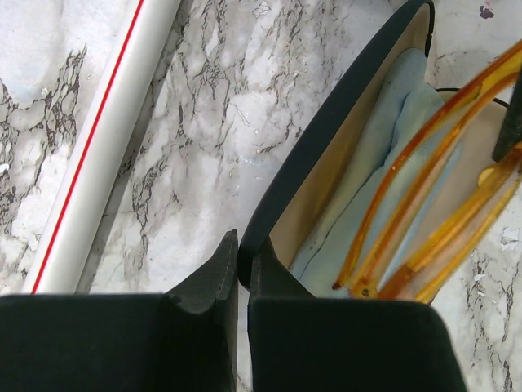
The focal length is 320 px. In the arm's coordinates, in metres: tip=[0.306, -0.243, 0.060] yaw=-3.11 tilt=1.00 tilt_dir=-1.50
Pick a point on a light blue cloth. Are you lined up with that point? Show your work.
Light blue cloth: at (406, 102)
Where the gripper would land, going straight down: (256, 240)
Gap right in the image ≈ 0.083 m
Gap up in the image ≈ 0.074 m
Image right, in the arm's axes = (cos(yaw), sin(yaw)) = (cos(-3.11), sin(-3.11)) = (-1.000, -0.032)
Image up, in the arm's axes = (-sin(yaw), cos(yaw)) = (0.032, -1.000)
Move = gap right × image right + gap up × image up = 0.083 × (-1.000, -0.032) + 0.074 × (0.032, -1.000) = (-0.081, -0.077) m
Goal = tip + move = (0.306, -0.243) + (-0.081, -0.077) = (0.225, -0.320) m
Distance to move = √((-0.081)² + (-0.077)²) = 0.112 m
Lined up (within 0.02 m)? 0.112 ≥ 0.02, so no
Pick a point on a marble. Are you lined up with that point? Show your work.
Marble: at (249, 69)
Where the gripper would land, going straight down: (256, 240)
Gap right in the image ≈ -0.005 m
Gap up in the image ≈ 0.106 m
Image right, in the arm's axes = (cos(yaw), sin(yaw)) = (cos(-3.11), sin(-3.11)) = (-1.000, -0.032)
Image up, in the arm's axes = (-sin(yaw), cos(yaw)) = (0.032, -1.000)
Move = gap right × image right + gap up × image up = -0.005 × (-1.000, -0.032) + 0.106 × (0.032, -1.000) = (0.008, -0.106) m
Goal = tip + move = (0.306, -0.243) + (0.008, -0.106) = (0.314, -0.349) m
Distance to move = √(0.008² + (-0.106)²) = 0.106 m
Lined up (within 0.02 m)? 0.106 ≥ 0.02, so no
